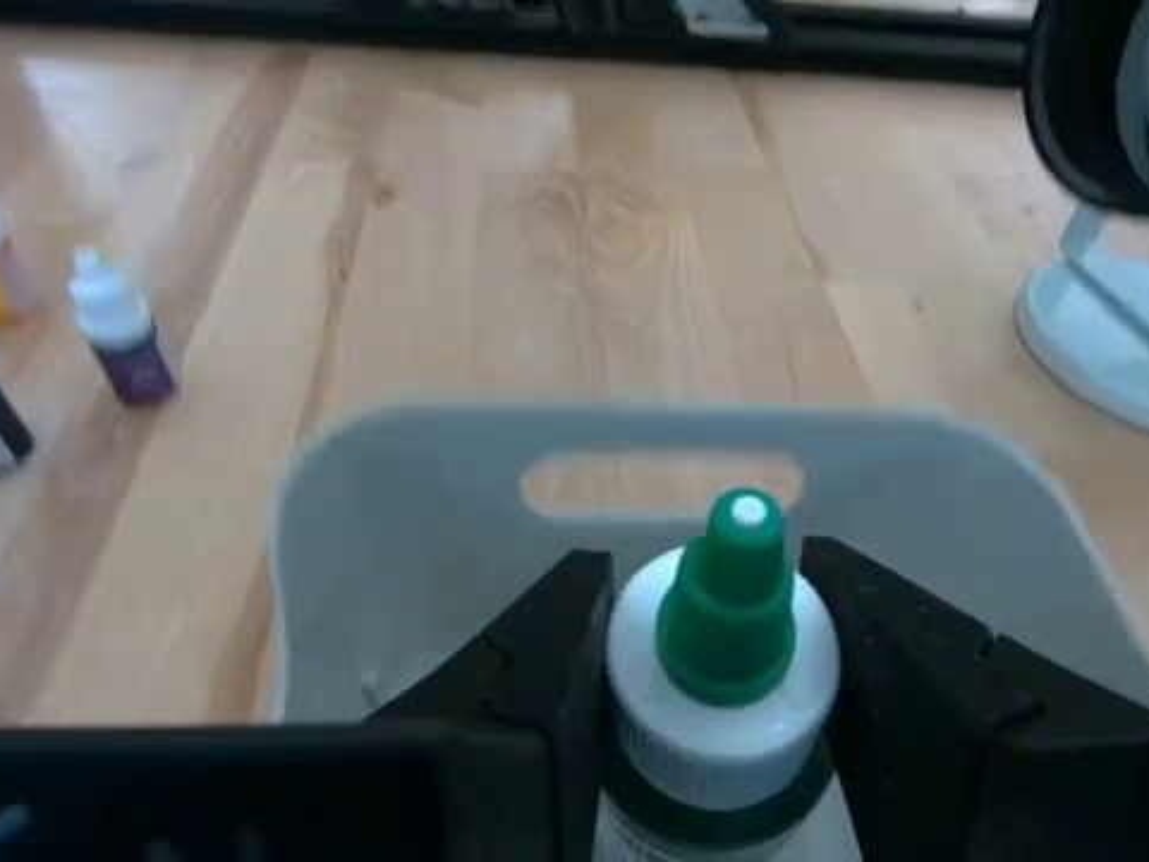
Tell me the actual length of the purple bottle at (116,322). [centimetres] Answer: 4.9 centimetres or so.
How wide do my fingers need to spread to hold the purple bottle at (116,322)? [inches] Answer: I'd say 0.7 inches.
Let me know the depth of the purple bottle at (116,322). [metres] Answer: The depth is 0.218 metres.
